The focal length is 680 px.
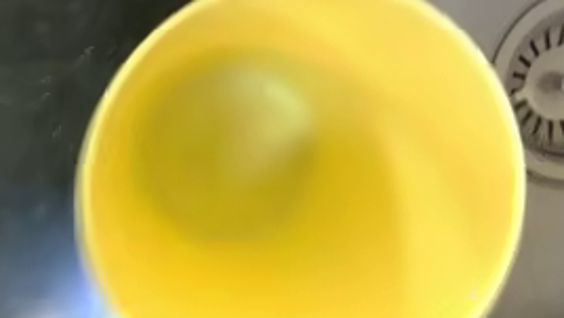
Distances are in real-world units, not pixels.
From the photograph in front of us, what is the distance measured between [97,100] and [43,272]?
0.171ft

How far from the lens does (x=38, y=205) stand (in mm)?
185

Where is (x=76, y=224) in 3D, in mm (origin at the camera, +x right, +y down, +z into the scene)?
(-59, 19, 188)

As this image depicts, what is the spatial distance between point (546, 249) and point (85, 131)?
148mm

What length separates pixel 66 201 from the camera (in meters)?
0.187

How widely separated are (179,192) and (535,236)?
116 millimetres

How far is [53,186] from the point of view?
0.186 m

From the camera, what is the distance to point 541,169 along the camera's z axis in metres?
0.234

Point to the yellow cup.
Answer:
[299,186]

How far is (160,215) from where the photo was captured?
183mm

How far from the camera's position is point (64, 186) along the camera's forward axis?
0.613 ft

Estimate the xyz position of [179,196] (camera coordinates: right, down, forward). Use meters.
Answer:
(-0.028, 0.010, 0.186)

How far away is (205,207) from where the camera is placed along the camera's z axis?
189 mm

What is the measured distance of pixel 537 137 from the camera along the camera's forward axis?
23.3 centimetres
